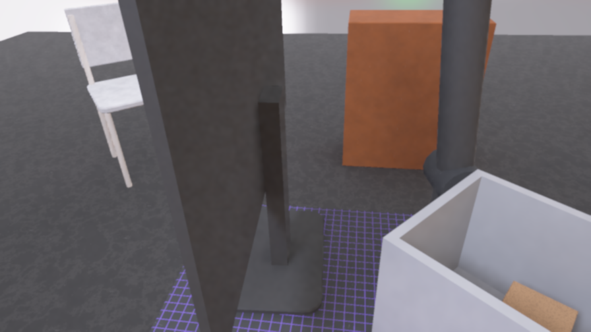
What's the front-to-back distance from the monitor at (226, 154) to the spot at pixel (359, 37), relative to the camera? Give it in cm. Round it. ~153 centimetres
Could you estimate how far the spot at pixel (572, 240) is from the camera? Give it in cm. Round it. ~46 centimetres
how far away is the spot at pixel (572, 240) from the monitor at (226, 154)
Give it in cm. Round it. ~41 centimetres
